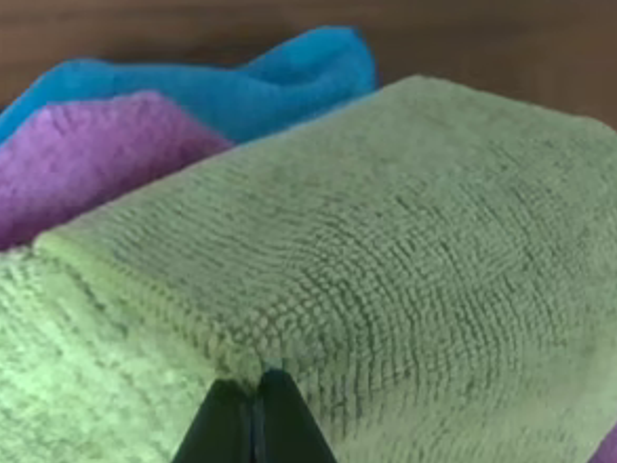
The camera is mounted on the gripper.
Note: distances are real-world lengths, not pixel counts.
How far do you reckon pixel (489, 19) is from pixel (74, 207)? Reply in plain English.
I'd say 17.6 centimetres.
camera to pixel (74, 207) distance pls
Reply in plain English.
The camera is 15.4 centimetres from pixel (74, 207).
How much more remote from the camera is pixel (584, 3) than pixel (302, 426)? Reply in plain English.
About 18.4 centimetres.
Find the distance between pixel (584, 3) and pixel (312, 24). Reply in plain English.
The distance is about 10.3 centimetres.
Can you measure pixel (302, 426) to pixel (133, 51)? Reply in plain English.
Estimated: 20.0 centimetres.
